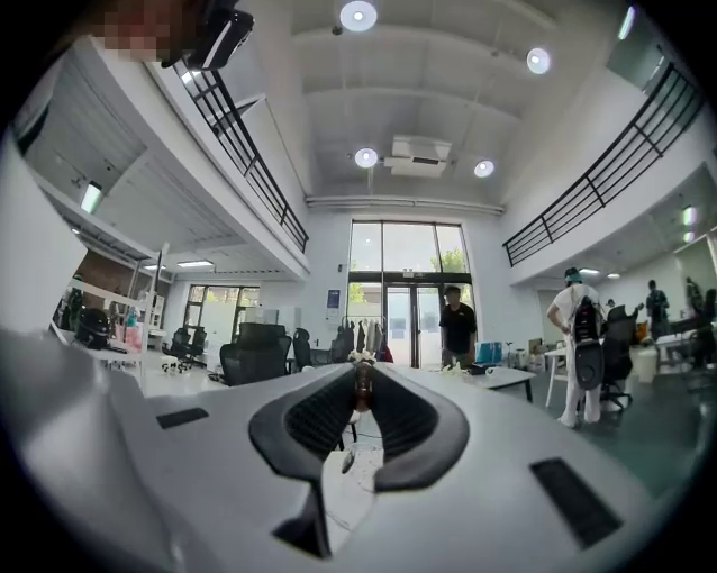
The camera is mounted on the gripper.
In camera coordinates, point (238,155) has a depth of 5.9 feet.
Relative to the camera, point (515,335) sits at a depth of 11.4 feet.
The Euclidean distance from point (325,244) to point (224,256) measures 8.5 feet.
